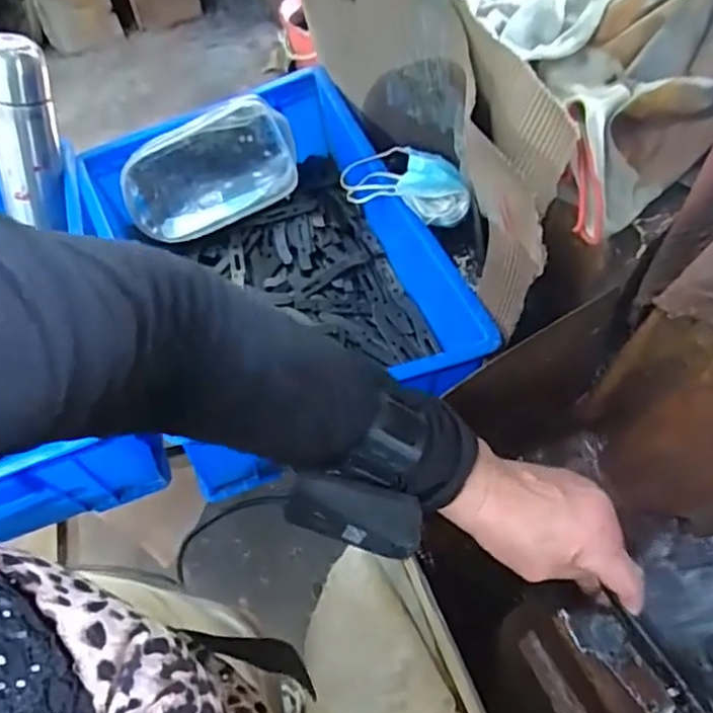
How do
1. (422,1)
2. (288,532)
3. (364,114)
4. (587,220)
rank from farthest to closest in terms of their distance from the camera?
1. (288,532)
2. (364,114)
3. (422,1)
4. (587,220)

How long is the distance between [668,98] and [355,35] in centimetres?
30.4

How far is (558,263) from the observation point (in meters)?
0.577

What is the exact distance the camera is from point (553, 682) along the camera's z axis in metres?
0.362

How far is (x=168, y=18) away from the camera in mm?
2048

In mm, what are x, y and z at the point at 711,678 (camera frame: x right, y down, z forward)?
(278, 252, 486)

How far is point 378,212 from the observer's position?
0.763 metres

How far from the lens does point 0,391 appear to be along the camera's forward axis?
202mm

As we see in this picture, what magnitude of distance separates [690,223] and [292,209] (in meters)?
0.447

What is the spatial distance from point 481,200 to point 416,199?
0.137 metres

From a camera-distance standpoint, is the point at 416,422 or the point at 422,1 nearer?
the point at 416,422

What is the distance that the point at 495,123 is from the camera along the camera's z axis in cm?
46.9

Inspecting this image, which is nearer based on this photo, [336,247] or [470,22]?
[470,22]

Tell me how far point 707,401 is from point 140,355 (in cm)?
36.6

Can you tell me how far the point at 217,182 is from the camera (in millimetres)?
739

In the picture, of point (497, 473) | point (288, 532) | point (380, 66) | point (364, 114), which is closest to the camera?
point (497, 473)

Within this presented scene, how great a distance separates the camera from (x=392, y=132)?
688 millimetres

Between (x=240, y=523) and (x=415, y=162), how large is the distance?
84.2cm

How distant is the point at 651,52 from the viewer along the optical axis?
47.4 cm

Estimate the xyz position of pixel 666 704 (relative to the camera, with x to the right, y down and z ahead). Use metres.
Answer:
(0.183, 0.205, 0.364)

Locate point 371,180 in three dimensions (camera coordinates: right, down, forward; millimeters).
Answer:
(15, -176, 662)

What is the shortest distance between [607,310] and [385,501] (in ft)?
0.795
